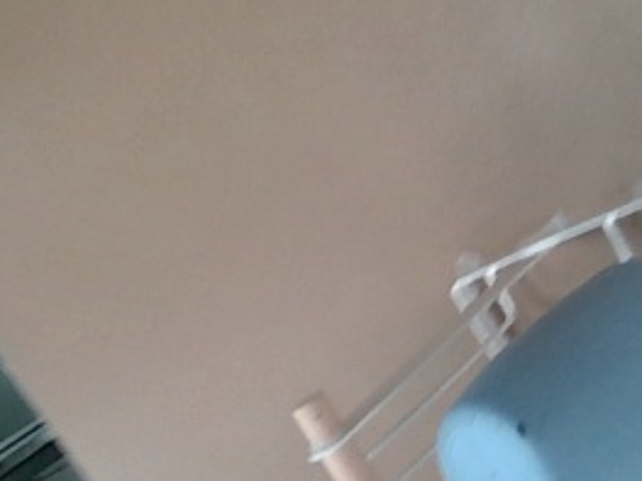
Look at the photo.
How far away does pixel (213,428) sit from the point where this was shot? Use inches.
29.5 inches
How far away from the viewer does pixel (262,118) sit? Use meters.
0.549 meters
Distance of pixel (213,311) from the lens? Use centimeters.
67.2 centimeters
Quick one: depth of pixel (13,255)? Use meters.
0.839 meters
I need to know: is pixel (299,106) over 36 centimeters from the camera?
Yes
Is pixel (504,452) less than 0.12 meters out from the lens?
No
